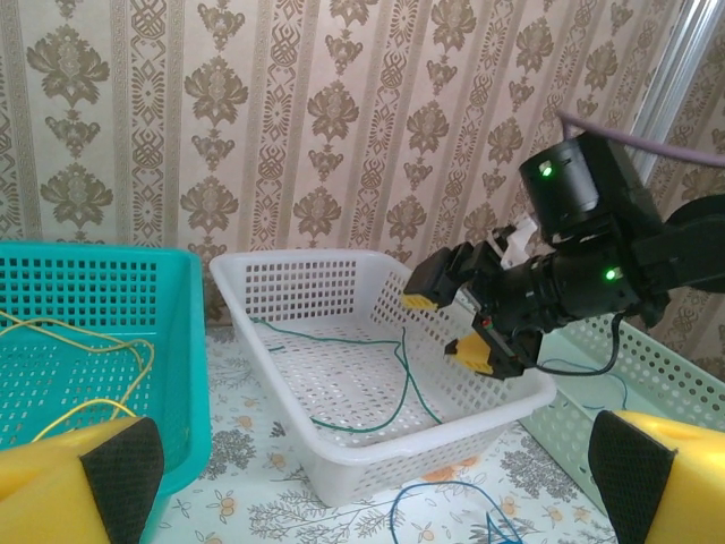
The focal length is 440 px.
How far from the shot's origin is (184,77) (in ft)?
1.57

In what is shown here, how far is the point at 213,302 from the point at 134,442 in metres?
0.53

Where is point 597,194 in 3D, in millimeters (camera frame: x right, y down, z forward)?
(154, -52, 292)

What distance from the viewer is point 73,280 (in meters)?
0.49

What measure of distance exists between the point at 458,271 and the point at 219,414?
0.918 ft

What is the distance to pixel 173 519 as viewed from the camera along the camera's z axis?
1.111 feet

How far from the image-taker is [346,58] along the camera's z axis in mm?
536

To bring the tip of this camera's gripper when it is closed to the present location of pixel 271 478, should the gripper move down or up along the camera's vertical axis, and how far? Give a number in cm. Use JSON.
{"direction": "down", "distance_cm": 14.9}

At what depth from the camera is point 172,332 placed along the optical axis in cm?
50.9

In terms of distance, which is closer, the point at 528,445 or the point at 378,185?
the point at 528,445

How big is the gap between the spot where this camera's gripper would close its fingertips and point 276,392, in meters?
0.26

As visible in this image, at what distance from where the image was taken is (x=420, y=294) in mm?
378

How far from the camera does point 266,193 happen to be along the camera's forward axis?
1.871 ft

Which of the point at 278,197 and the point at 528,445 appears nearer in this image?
the point at 528,445

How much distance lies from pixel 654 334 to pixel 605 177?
0.62 meters

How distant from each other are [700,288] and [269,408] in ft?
1.28

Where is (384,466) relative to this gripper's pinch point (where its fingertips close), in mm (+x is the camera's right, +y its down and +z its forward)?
(13, 119, 254)

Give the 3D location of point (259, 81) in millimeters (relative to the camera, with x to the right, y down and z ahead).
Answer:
(-124, -223, 510)

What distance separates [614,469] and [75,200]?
0.56 metres

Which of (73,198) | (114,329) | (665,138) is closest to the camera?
(73,198)

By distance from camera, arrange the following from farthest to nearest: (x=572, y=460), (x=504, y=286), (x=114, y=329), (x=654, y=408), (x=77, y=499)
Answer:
1. (x=654, y=408)
2. (x=114, y=329)
3. (x=572, y=460)
4. (x=504, y=286)
5. (x=77, y=499)

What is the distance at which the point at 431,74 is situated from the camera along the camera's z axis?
0.59 m

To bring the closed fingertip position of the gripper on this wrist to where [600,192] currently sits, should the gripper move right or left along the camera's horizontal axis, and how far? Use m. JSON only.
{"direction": "right", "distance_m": 0.154}

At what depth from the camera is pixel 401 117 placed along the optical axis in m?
0.60

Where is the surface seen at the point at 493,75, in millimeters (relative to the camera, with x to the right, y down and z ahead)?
(180, -279, 620)

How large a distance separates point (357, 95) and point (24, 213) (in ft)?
1.33

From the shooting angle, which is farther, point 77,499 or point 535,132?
point 535,132
